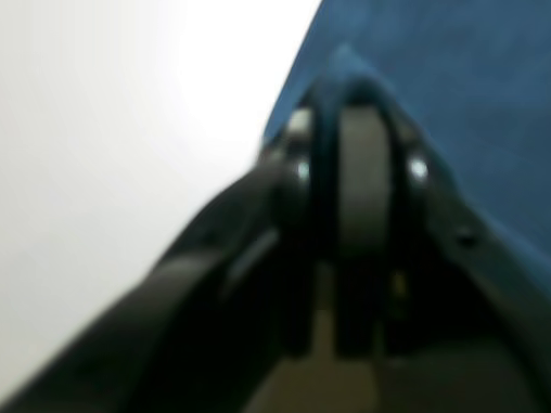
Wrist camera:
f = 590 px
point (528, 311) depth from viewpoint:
69 millimetres
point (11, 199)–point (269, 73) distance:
84 millimetres
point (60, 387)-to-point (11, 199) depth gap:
113 millimetres
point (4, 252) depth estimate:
172 millimetres
